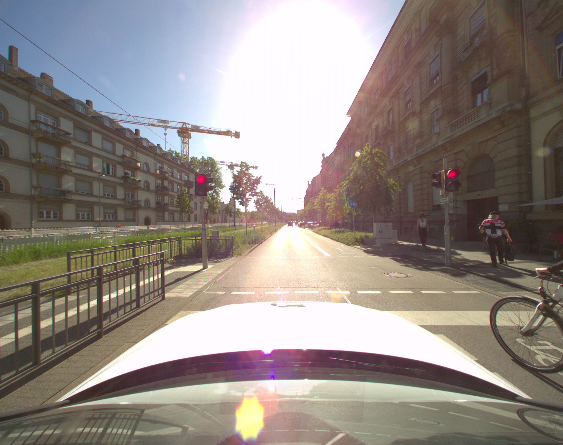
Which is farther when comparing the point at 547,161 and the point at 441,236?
the point at 441,236

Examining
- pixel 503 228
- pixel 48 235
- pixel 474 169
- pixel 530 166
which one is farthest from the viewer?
pixel 48 235

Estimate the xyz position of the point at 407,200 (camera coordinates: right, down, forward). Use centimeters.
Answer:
(1109, -185, 1919)

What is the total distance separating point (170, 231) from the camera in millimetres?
24886

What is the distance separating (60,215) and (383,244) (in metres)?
32.6

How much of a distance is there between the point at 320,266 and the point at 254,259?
2.90 m

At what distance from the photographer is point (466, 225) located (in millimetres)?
12929

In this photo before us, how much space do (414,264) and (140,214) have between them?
40298 millimetres

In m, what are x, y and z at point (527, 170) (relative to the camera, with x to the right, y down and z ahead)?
(10.53, -2.19, 9.15)

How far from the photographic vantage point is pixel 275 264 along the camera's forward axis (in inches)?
308

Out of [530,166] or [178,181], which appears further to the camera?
[178,181]

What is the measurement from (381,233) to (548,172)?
7599 mm

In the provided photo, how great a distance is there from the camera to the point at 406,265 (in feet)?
24.3

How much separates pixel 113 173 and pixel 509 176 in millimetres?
41154

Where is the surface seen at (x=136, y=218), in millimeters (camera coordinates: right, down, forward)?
(-24371, -394, 34461)

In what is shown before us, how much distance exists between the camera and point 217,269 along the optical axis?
7020 millimetres

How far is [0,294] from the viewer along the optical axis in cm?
512

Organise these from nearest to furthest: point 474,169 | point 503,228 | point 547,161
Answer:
point 503,228 < point 547,161 < point 474,169

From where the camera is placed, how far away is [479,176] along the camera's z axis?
11.9 meters

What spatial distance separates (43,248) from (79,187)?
64.0 ft

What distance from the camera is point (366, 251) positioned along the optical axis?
11.4 metres

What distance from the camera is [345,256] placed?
9.56 meters
